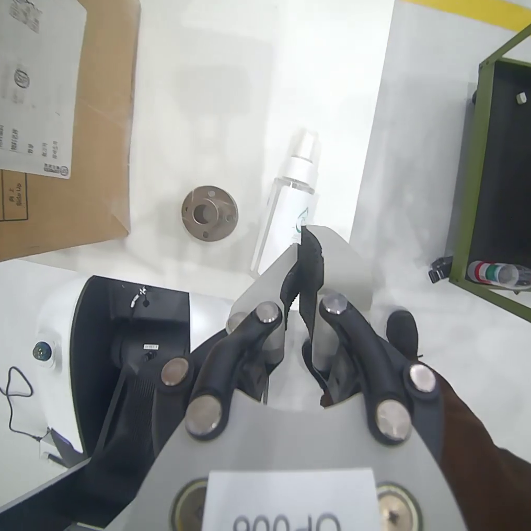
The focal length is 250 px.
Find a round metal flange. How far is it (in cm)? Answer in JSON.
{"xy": [210, 215], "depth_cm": 24.0}
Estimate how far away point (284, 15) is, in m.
0.226
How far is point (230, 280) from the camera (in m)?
0.270
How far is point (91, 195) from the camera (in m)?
0.211
